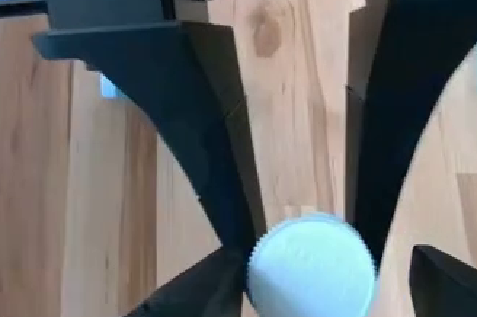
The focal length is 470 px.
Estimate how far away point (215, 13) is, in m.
0.286
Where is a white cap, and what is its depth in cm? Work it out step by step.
Location: (310, 266)
Opposite edges: (256, 308), (368, 252)
Size in pixels = √((368 - 256)² + (308 - 252)²) = 125 px
True size ≈ 2.5 cm
Distance from the camera = focal length × true size / size in pixels = 470 × 2.5 / 125 = 9.4 cm
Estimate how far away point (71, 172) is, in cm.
24.0
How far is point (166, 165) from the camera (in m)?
0.253
